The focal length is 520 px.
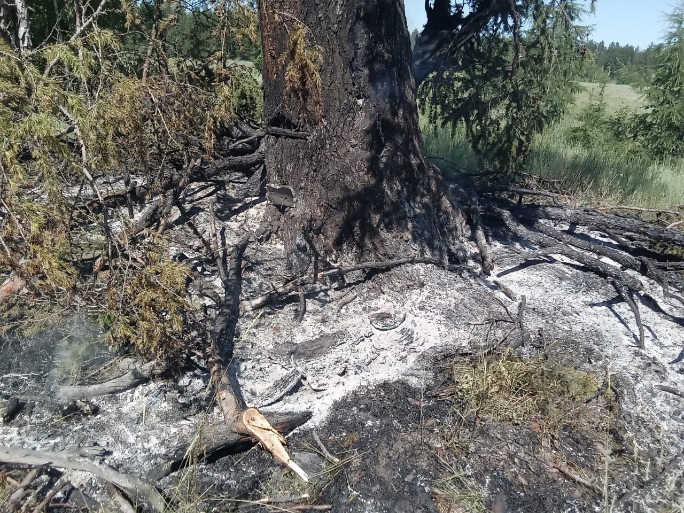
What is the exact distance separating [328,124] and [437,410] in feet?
7.11

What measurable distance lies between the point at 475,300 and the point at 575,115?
39.5 ft

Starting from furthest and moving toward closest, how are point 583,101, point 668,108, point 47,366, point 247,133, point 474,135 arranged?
point 583,101, point 668,108, point 474,135, point 247,133, point 47,366

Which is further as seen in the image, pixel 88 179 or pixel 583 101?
pixel 583 101

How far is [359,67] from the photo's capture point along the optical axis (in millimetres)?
3771

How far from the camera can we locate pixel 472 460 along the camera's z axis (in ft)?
8.73

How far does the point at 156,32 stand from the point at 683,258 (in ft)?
15.7

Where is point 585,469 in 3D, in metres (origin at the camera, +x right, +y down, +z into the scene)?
(1.24, 1.09, 2.64)

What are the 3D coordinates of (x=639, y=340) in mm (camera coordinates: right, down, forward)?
(2024, 569, 3527)

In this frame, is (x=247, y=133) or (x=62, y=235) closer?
(x=62, y=235)

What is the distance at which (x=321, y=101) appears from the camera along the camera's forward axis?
3.77m

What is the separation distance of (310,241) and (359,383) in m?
1.31

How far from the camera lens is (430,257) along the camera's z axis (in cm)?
406

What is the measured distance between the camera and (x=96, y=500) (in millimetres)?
2402

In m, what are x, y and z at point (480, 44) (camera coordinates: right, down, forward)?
(1.54, -2.35, 5.74)

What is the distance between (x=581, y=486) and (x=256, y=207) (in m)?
3.35

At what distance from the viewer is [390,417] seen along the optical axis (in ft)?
9.61

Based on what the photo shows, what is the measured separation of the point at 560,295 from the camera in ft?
13.1

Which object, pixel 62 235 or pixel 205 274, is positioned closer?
pixel 62 235

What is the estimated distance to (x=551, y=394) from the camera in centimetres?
298

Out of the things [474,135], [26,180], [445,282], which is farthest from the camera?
[474,135]

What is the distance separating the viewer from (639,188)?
6.73 meters

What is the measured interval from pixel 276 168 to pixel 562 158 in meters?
5.01
